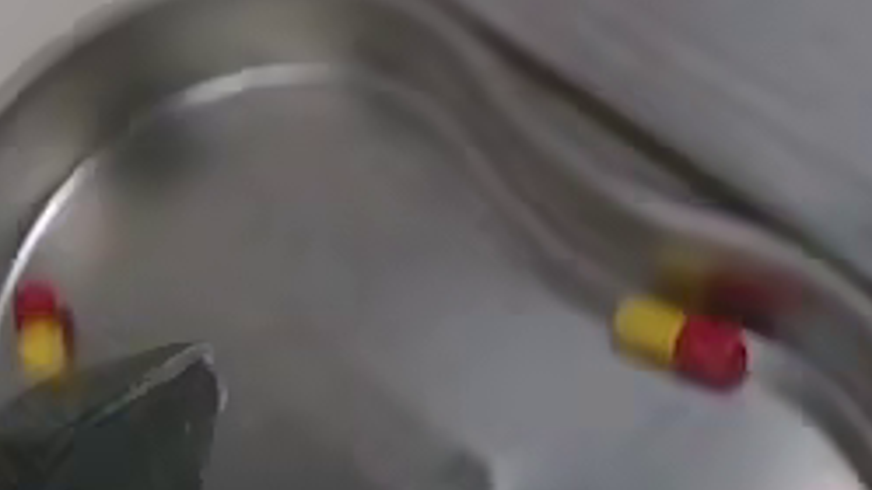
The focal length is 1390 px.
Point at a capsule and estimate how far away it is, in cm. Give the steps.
Pixel: (705, 348)
Endpoints: (613, 321), (746, 363)
Size in pixels = √((746 − 613)² + (363 − 321)²) = 139 px
Real size ≈ 2.2 cm
Depth = focal length × real size ÷ size in pixels = 1390 × 2.2 ÷ 139 = 22.0 cm
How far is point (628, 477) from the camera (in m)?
0.21
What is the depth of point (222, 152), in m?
0.25
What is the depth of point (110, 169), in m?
0.24
